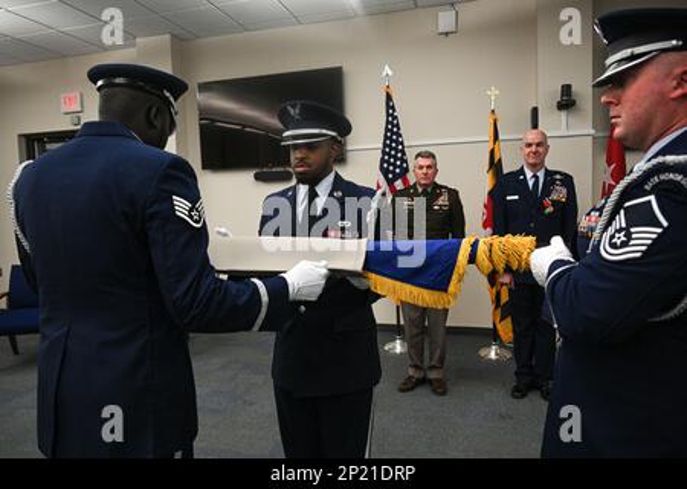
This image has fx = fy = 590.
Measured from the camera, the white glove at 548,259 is 71.1 in away.
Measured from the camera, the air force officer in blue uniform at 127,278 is 67.9 in away.
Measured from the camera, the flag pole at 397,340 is 192.1 in away.
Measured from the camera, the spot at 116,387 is 68.8 in away.
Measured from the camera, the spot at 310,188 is 94.8 in away.
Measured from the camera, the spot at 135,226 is 66.8 in away.
